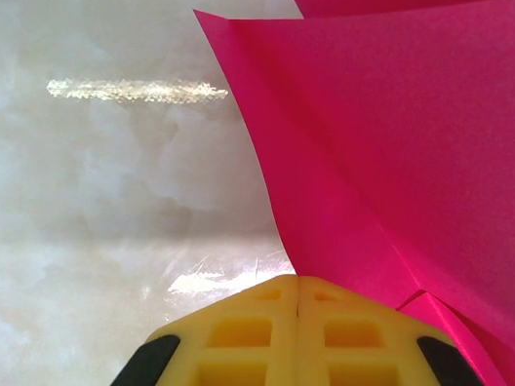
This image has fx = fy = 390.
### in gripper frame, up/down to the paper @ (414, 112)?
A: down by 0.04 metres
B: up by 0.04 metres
B: up by 0.04 metres

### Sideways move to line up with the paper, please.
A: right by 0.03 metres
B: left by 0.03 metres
A: right by 0.03 metres

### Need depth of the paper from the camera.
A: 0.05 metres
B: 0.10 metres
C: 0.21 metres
B: 0.10 metres

